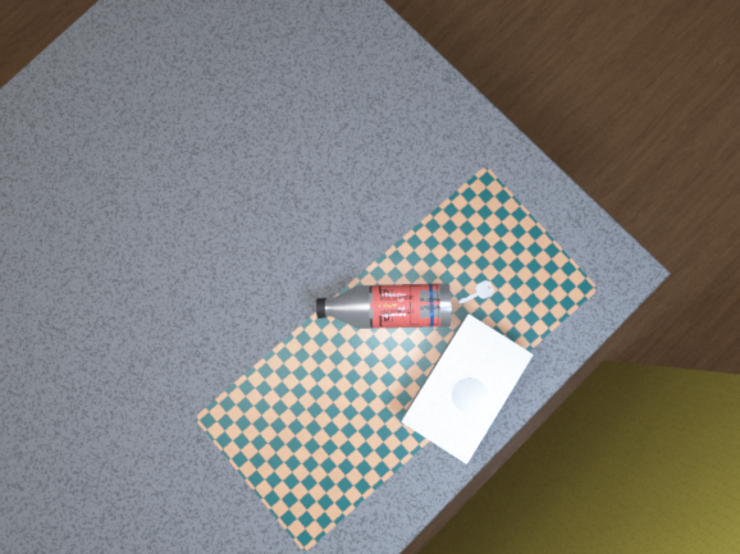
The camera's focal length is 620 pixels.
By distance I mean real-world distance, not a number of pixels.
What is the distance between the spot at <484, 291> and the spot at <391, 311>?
15.6cm

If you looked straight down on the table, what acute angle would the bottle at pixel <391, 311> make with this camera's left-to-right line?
1 deg

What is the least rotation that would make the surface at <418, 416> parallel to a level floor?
0 deg

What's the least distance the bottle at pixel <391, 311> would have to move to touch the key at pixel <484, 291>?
1.6cm

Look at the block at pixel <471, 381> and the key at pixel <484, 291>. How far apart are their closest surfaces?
1.9cm

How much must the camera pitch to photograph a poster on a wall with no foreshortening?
83 deg

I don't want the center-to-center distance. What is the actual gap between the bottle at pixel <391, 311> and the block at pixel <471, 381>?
1.1cm

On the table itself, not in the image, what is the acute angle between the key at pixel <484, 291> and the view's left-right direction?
26 deg

